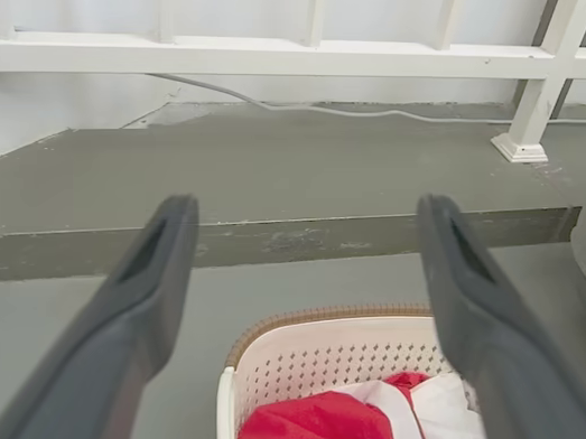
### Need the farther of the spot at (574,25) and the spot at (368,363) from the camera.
Farther: the spot at (574,25)

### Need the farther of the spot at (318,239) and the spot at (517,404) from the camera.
Farther: the spot at (318,239)

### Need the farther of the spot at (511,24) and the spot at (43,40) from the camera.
Farther: the spot at (511,24)

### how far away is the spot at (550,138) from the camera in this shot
1023 millimetres or so.

